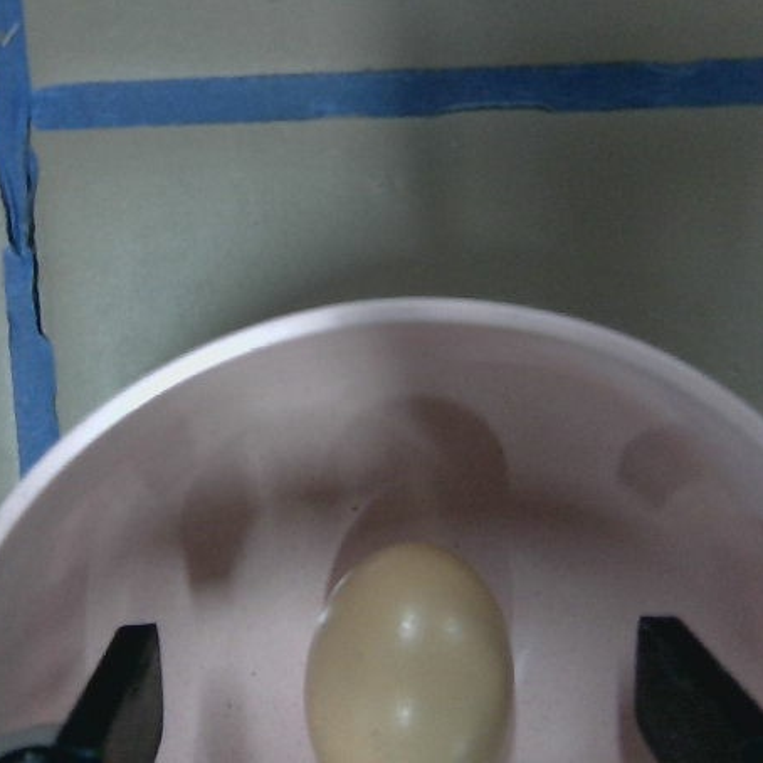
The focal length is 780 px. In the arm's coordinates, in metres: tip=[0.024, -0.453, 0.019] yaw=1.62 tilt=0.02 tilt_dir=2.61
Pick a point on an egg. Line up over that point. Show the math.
Egg: pixel (407, 666)
Where the gripper would land: (392, 642)
Gap right in the image ≈ 0.002 m
Gap up in the image ≈ 0.001 m
Image right, in the arm's axes = (cos(yaw), sin(yaw)) = (cos(1.62), sin(1.62)) = (-0.049, 0.999)
Image up, in the arm's axes = (-sin(yaw), cos(yaw)) = (-0.999, -0.049)
Move = gap right · image right + gap up · image up = 0.002 · (-0.049, 0.999) + 0.001 · (-0.999, -0.049) = (-0.001, 0.002) m
New position = tip + move = (0.024, -0.453) + (-0.001, 0.002) = (0.023, -0.451) m
Length of the move = √((-0.001)² + 0.002²) = 0.002 m
Lined up already (within 0.02 m)? 0.002 < 0.02, so yes
